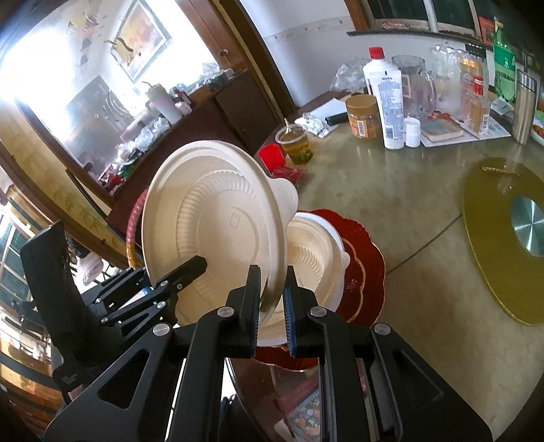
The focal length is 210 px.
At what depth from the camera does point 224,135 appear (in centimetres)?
114.9

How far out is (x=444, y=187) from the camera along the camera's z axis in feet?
0.88

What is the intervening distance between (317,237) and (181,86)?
4.296ft

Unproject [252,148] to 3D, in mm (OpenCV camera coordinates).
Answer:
(-111, -498, 1341)

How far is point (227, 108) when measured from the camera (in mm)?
1119

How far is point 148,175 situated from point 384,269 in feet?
3.34

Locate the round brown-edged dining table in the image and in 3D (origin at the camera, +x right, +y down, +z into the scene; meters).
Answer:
[407, 217], at (0.218, -0.008, 0.279)

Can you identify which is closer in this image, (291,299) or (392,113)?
(291,299)

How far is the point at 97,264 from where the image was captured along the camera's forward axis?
1414mm

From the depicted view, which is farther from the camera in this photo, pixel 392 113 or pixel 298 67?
pixel 298 67

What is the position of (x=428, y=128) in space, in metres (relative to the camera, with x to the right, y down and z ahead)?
(0.324, -0.191, 0.302)

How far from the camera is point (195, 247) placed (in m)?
0.19

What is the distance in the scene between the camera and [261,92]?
1290 mm

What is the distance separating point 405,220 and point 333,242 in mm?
191

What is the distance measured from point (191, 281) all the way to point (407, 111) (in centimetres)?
50.4

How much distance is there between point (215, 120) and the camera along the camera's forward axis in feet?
3.54

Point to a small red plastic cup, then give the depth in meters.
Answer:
(272,156), 0.468 meters

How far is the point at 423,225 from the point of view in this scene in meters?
0.26

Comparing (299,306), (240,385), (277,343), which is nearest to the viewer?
(299,306)

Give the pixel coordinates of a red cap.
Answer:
(376,53)
